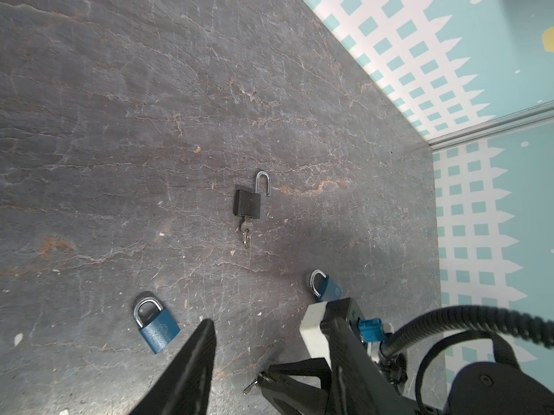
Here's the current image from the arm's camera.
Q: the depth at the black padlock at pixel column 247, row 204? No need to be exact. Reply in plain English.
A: Depth: 268 mm.
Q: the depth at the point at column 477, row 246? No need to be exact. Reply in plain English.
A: Depth: 655 mm.
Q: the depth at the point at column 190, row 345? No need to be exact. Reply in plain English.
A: Depth: 79 mm.
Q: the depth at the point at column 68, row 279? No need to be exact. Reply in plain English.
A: Depth: 171 mm.
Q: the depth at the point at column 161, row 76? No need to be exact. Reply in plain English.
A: Depth: 231 mm.
